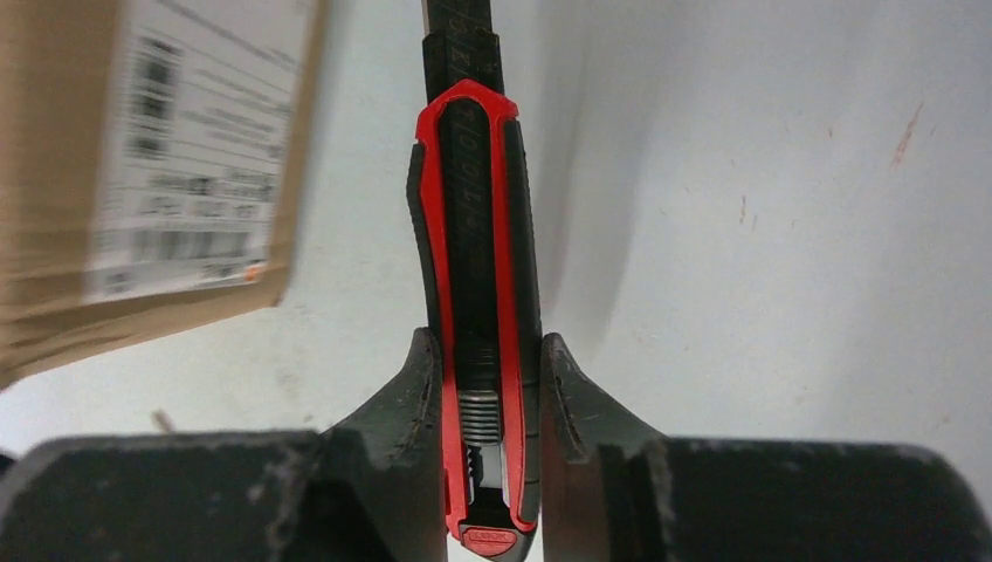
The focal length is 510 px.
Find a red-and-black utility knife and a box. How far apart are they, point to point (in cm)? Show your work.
Red-and-black utility knife: at (466, 186), depth ~ 13.2 cm
Box: at (156, 88), depth ~ 13.8 cm
Gap across the image ~ 9.1 cm
Depth gap = 13.8 - 13.2 = 0.6 cm
Total distance = sqrt(gap across the image**2 + depth gap**2) = sqrt(9.1**2 + 0.6**2) = 9.1 cm
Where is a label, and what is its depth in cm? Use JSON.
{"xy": [208, 64], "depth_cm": 15.4}
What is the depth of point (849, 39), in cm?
17.0
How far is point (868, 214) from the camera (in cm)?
17.8
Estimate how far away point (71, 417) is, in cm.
28.6
